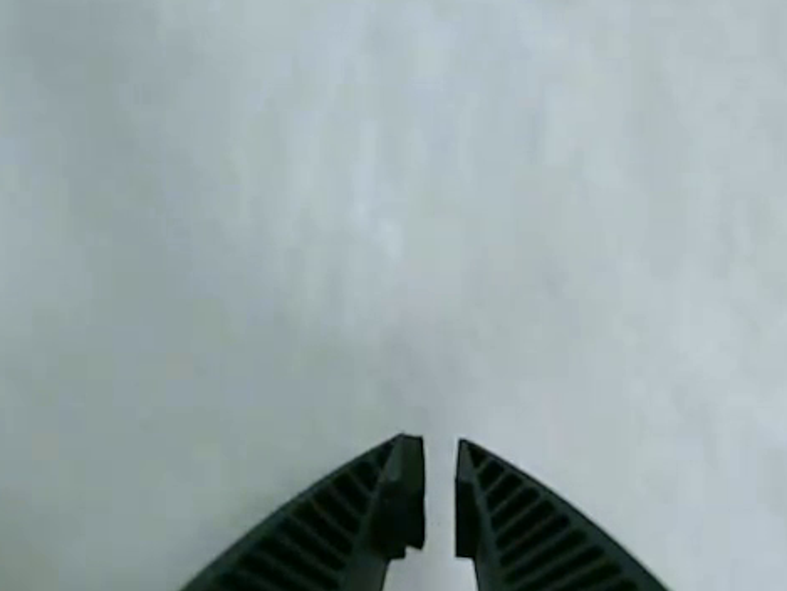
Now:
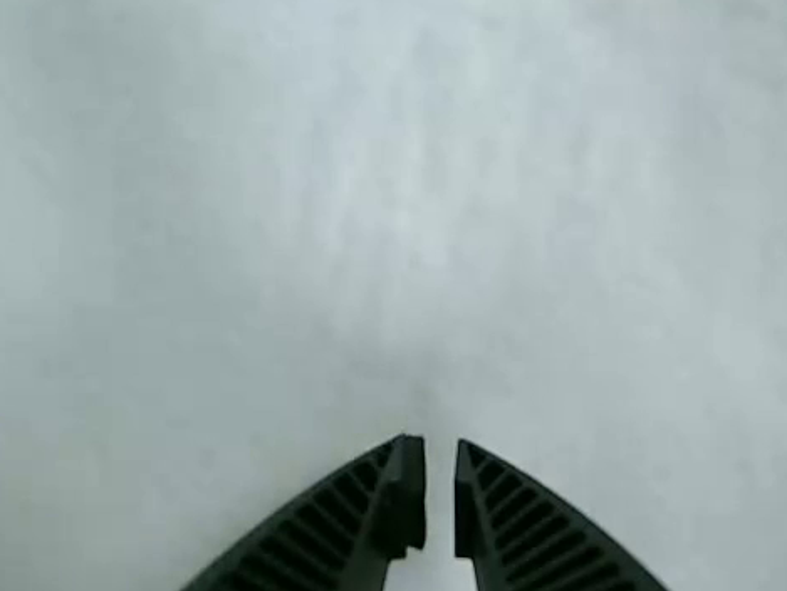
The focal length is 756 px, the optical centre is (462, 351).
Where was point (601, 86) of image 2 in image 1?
[562, 76]
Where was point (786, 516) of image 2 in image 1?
[765, 500]
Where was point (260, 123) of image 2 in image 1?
[222, 128]
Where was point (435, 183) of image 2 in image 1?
[400, 182]
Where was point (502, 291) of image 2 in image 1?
[473, 287]
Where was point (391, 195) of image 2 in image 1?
[357, 196]
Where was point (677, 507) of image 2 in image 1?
[656, 497]
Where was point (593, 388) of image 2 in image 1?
[568, 381]
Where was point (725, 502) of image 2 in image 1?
[705, 489]
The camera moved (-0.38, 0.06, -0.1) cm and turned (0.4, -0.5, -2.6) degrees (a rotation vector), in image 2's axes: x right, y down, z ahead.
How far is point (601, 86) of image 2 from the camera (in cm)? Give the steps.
Same point in image 1: (562, 76)
Lens distortion: small
With the camera's turn undone = (562, 76) rotated by (-0.4, 0.5, 2.6) degrees = (581, 87)
Parallax in x = 581 − 601 = -20 px
Pixels from centre = 581 − 462 = 119 px
Depth = (focal length × move right − pixels from centre × move ahead) / parallax = (756 × (-0.38) − 119 × (-0.1)) / (-20) = (-287.28 − (-11.9)) / (-20) = -275.38 / (-20) = 13.8 cm
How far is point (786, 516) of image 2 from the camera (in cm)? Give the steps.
Same point in image 1: (765, 500)
Lens distortion: small
With the camera's turn undone = (765, 500) rotated by (-0.4, 0.5, 2.6) degrees = (766, 520)
Parallax in x = 766 − 786 = -20 px
Pixels from centre = 766 − 462 = 304 px
Depth = (focal length × move right − pixels from centre × move ahead) / parallax = (756 × (-0.38) − 304 × (-0.1)) / (-20) = (-287.28 − (-30.4)) / (-20) = -256.88 / (-20) = 12.8 cm
